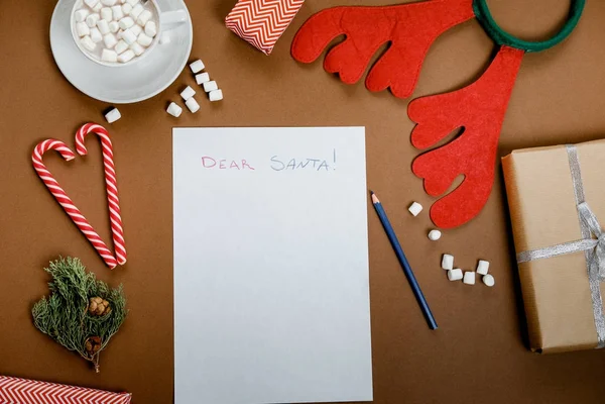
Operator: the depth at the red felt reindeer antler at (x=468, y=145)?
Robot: 0.926 meters
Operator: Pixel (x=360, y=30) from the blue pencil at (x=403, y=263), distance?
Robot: 0.256 meters
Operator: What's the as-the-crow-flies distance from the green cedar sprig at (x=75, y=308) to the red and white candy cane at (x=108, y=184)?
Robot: 0.134 meters
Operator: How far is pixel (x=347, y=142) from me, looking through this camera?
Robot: 0.926 meters
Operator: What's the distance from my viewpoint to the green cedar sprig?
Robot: 0.884 meters
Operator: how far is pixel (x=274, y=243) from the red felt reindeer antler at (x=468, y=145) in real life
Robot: 0.237 meters
